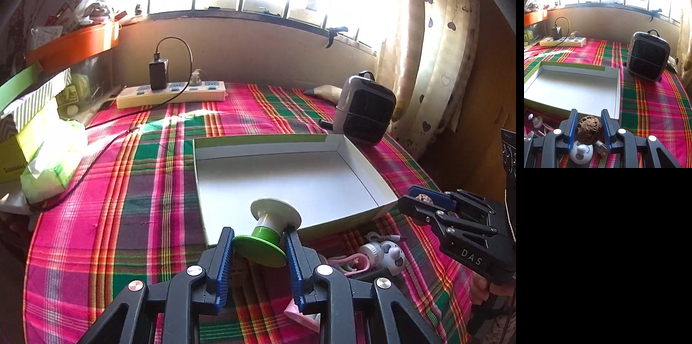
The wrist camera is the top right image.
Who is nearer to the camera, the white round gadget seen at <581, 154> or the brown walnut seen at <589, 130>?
brown walnut
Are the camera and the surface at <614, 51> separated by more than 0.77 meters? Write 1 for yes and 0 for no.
0
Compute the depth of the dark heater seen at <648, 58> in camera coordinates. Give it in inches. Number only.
10.1
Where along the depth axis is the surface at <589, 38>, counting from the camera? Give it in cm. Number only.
59.2
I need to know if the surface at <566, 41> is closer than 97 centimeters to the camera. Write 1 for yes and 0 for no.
1
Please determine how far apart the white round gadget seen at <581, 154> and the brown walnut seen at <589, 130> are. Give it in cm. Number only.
7.1
